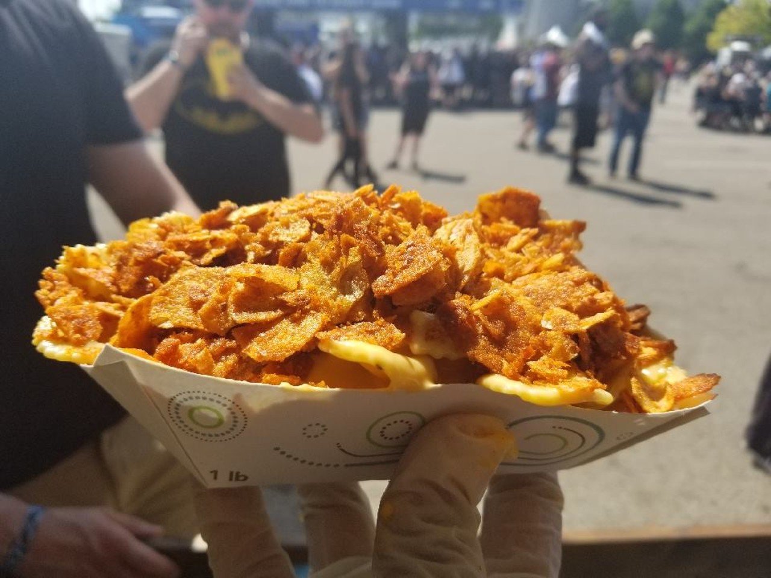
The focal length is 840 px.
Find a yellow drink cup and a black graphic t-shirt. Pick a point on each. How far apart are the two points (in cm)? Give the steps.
Yellow drink cup: pixel (222, 65), depth ≈ 204.2 cm
Black graphic t-shirt: pixel (229, 133), depth ≈ 213.1 cm
Gap across the image ≈ 15.0 cm
Depth gap = 213.1 - 204.2 = 8.9 cm
Distance = sqrt(gap across the image^2 + depth gap^2) = sqrt(15.0^2 + 8.9^2) = 17.4 cm
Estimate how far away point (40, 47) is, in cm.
141.4
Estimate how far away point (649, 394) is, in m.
1.159
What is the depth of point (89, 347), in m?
1.109
